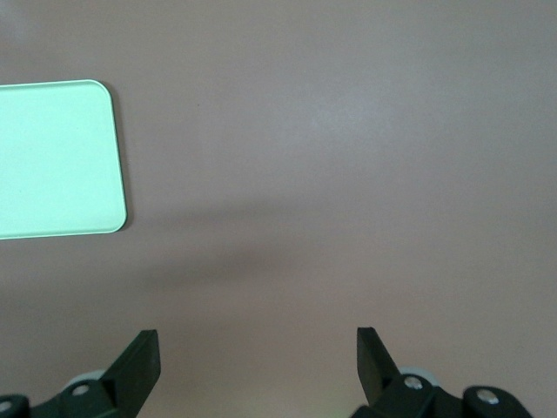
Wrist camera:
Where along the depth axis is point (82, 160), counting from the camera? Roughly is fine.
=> ~59 cm.
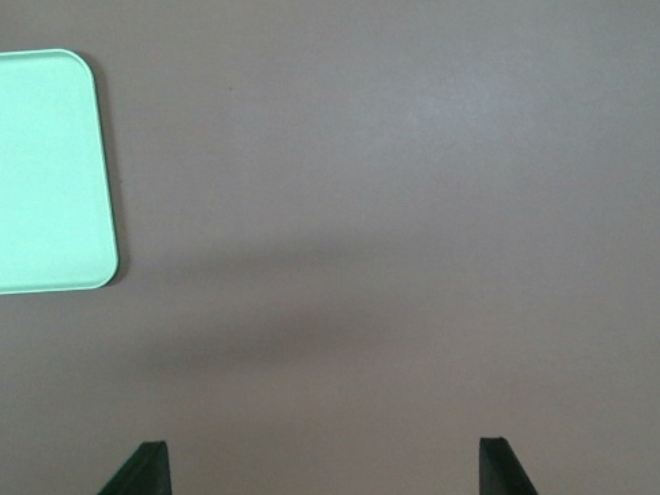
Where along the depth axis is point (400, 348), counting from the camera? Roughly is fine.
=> ~61 cm.
